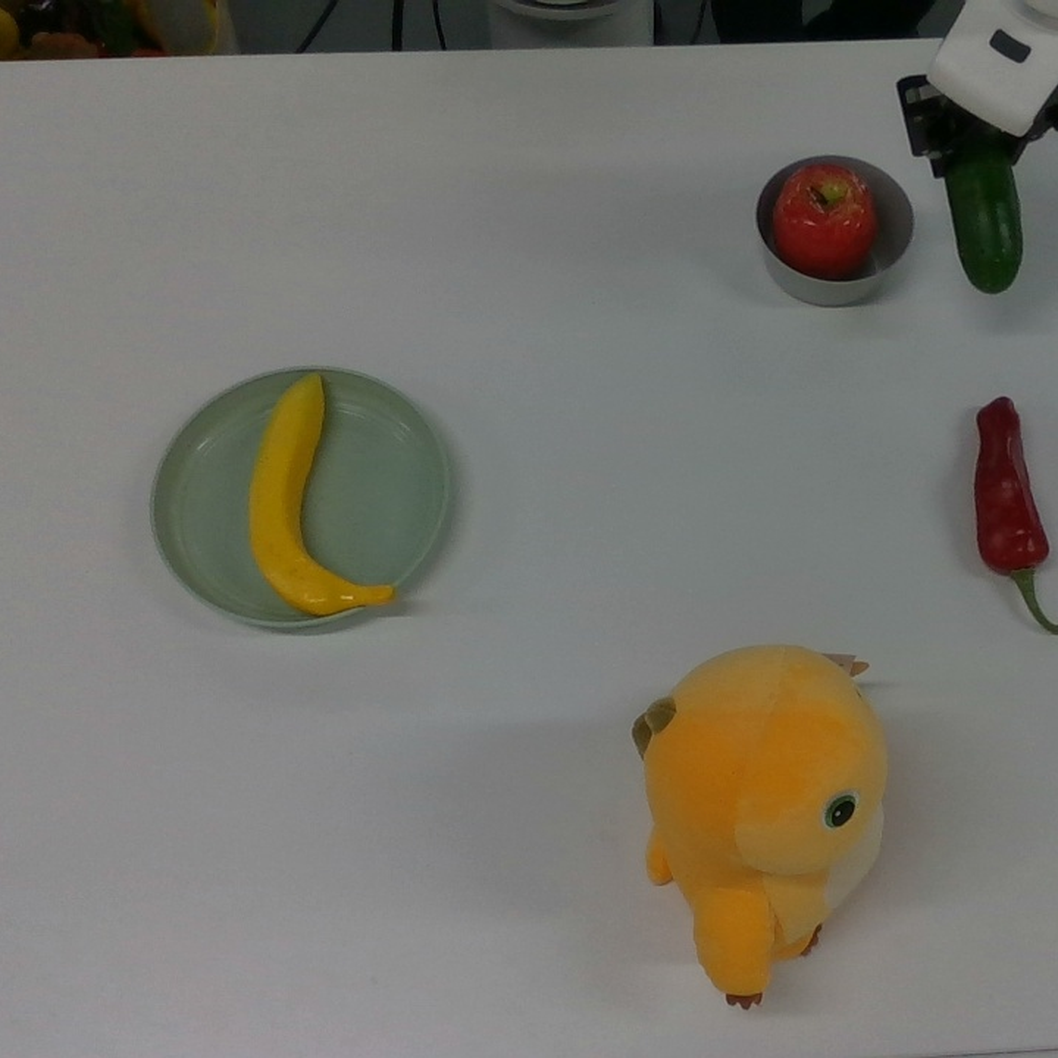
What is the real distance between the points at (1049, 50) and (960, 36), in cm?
4.7
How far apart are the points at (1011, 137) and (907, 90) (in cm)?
11.7
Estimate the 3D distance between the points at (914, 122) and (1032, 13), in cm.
13.9
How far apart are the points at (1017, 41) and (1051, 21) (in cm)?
1.9
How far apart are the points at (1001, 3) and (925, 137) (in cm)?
15.4
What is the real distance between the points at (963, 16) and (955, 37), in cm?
1.2
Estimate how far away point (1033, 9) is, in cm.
68.4
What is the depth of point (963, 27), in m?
0.696
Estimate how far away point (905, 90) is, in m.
0.812
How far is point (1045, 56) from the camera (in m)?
0.690
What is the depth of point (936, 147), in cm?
87.4
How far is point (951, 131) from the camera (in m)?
0.849
